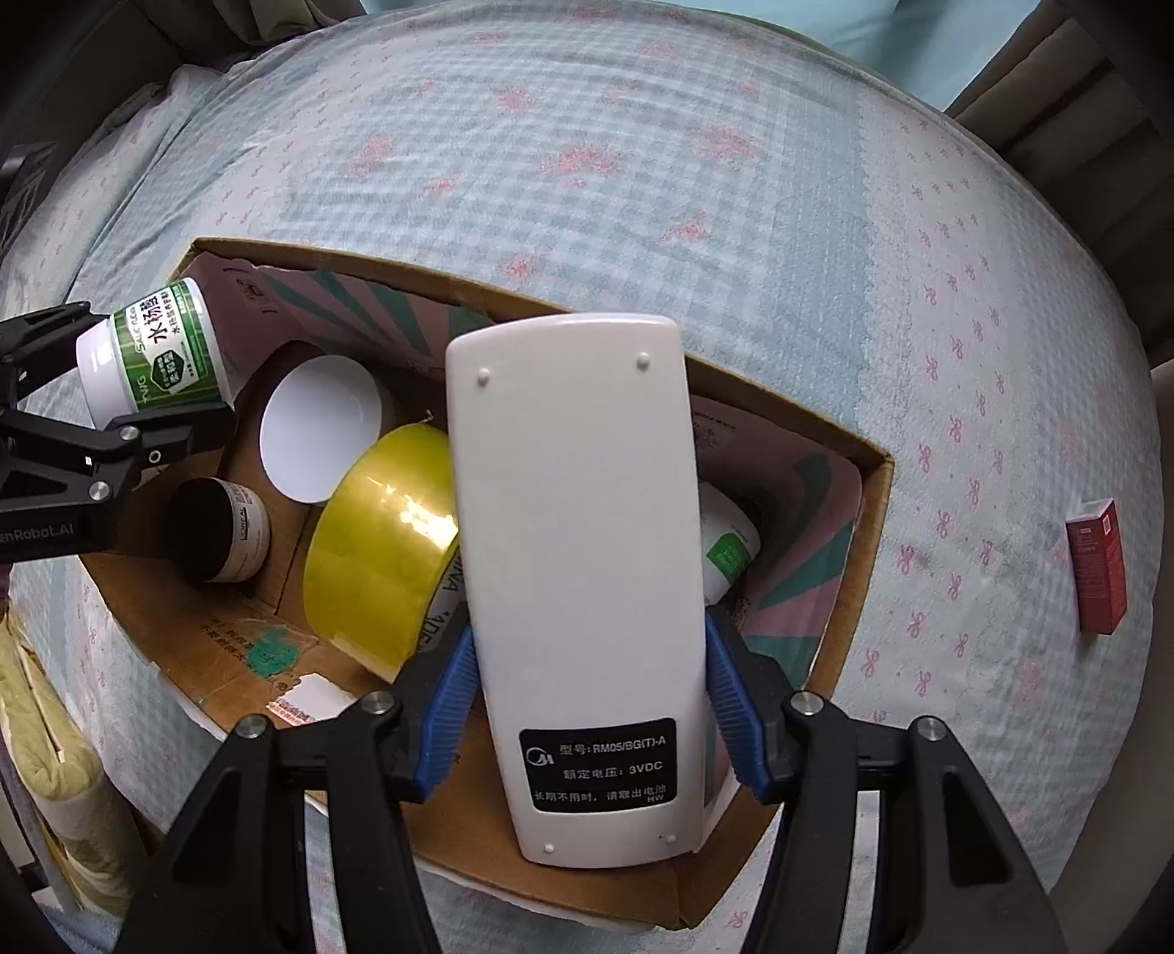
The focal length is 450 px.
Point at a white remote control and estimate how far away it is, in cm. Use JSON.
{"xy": [569, 412], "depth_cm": 9.6}
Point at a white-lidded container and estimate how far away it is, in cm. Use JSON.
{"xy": [328, 412], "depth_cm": 17.7}
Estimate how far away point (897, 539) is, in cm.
21.1
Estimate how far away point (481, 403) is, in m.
0.096
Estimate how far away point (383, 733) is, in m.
0.066
